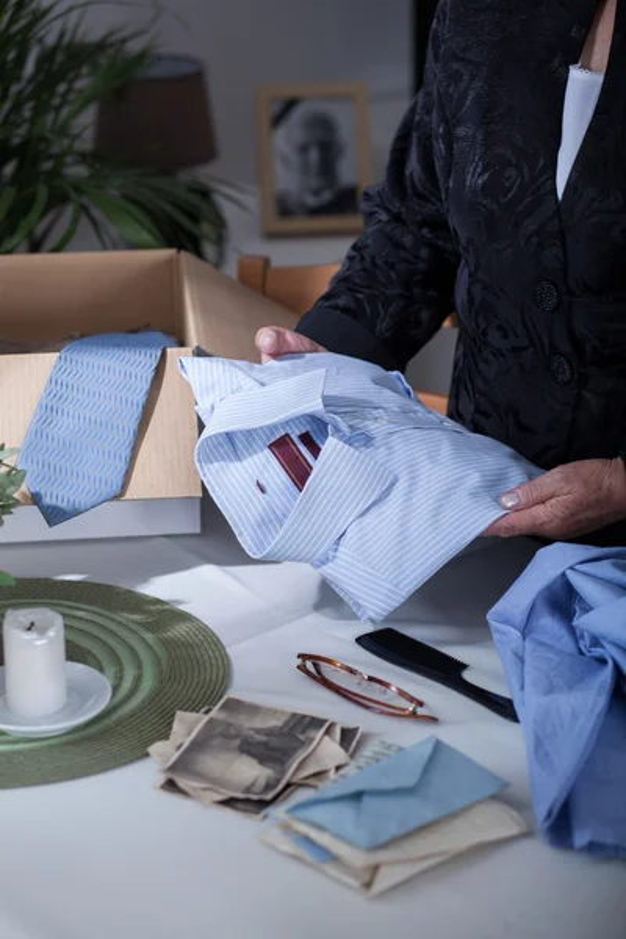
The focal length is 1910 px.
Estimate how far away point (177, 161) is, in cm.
408.6
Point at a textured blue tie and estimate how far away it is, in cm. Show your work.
Pixel: (89, 421)
Endpoints: (46, 520), (129, 334)
Apparent span = √((129 - 46)² + (520 - 334)²) = 204 px
True span ≈ 19.3 cm
Depth = focal length · true span / apparent span = 1910 · 19.3 / 204 = 180.7 cm
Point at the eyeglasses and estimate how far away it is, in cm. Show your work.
Pixel: (360, 684)
Endpoints: (298, 659), (435, 720)
Apparent span = √((435 - 298)² + (720 - 659)²) = 150 px
True span ≈ 12.2 cm
Depth = focal length · true span / apparent span = 1910 · 12.2 / 150 = 155.3 cm
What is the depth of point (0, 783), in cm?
141.4
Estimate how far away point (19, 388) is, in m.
1.82
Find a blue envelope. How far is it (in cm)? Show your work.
Pixel: (399, 795)
Endpoints: (288, 814), (489, 770)
Apparent span = √((489 - 288)² + (814 - 770)²) = 206 px
True span ≈ 14.6 cm
Depth = focal length · true span / apparent span = 1910 · 14.6 / 206 = 135.4 cm
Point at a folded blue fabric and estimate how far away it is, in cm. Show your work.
Pixel: (346, 473)
Endpoints: (180, 366), (484, 529)
Apparent span = √((484 - 180)² + (529 - 366)²) = 345 px
True span ≈ 29.9 cm
Depth = focal length · true span / apparent span = 1910 · 29.9 / 345 = 165.5 cm
